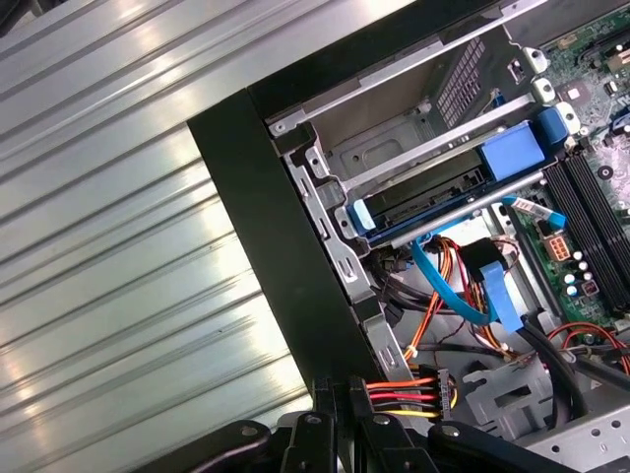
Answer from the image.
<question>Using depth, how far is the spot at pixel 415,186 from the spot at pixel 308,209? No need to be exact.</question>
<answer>~2 inches</answer>
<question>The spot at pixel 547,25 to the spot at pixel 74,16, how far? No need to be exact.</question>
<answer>~18 inches</answer>
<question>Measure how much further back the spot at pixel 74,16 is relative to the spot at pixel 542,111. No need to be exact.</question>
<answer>~8 inches</answer>
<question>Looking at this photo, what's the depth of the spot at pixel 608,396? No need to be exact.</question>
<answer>~10 inches</answer>
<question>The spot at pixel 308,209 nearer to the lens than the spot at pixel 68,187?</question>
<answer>yep</answer>
